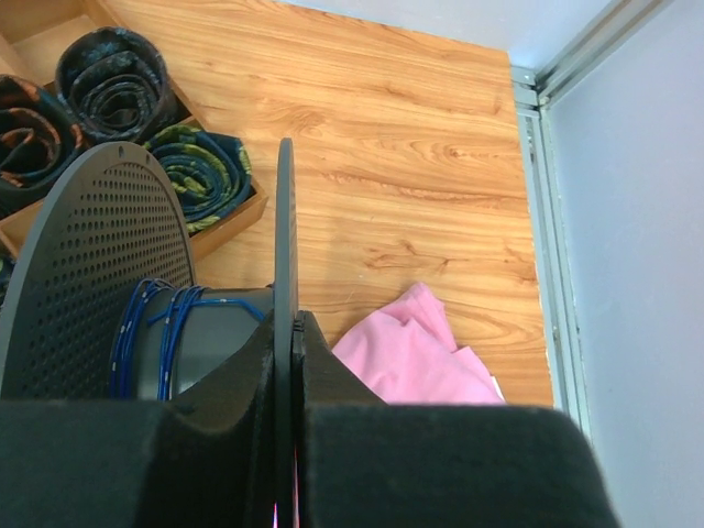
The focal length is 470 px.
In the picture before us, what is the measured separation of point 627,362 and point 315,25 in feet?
1.533

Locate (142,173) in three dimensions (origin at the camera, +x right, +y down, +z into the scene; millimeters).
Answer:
(-80, -35, 175)

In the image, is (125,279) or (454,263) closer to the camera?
(125,279)

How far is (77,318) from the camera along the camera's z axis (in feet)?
0.422

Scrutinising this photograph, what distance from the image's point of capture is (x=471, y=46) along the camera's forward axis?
0.563 m

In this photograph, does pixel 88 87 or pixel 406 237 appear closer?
pixel 88 87

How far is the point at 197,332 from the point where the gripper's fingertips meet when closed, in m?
0.038

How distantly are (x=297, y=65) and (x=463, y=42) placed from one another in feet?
0.690

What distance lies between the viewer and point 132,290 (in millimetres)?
164

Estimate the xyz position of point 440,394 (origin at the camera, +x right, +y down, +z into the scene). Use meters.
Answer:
(0.070, 0.105, 0.388)

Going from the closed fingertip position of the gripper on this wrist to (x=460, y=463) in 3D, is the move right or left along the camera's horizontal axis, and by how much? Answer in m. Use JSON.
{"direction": "right", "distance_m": 0.026}

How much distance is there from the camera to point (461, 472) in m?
0.031

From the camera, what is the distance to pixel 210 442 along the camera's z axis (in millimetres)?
42

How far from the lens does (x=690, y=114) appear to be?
1.465ft

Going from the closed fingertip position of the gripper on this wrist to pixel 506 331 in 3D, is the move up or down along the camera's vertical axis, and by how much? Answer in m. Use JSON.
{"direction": "down", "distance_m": 0.045}

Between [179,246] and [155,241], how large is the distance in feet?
0.074

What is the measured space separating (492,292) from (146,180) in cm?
36.6

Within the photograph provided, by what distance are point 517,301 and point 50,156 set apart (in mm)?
428

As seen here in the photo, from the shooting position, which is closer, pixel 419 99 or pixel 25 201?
pixel 25 201

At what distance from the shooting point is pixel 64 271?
4.84 inches

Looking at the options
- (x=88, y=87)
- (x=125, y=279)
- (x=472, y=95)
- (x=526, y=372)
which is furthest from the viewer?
(x=472, y=95)

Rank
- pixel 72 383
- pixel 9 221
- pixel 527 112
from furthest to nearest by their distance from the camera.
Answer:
pixel 527 112 > pixel 9 221 > pixel 72 383

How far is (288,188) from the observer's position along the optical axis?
0.433 ft

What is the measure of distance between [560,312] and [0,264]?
19.89 inches

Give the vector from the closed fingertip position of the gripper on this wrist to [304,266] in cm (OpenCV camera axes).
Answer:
(-2.4, -1.6, 26.7)

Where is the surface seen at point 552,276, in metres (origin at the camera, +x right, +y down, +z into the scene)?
(0.216, 0.014, 0.531)

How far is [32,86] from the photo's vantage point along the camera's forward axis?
1.018 ft
